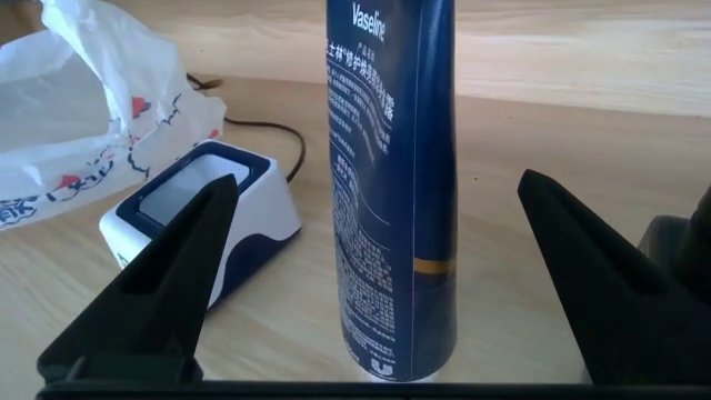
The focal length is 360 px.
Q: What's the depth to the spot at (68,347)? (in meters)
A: 0.064 meters
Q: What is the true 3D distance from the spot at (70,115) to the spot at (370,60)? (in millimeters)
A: 515 millimeters
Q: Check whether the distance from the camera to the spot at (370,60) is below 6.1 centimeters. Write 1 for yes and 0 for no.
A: 0
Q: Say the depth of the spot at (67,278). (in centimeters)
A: 28.4 centimeters
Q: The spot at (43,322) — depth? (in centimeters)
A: 25.2 centimeters
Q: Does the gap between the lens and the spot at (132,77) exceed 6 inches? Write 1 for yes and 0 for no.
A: 1
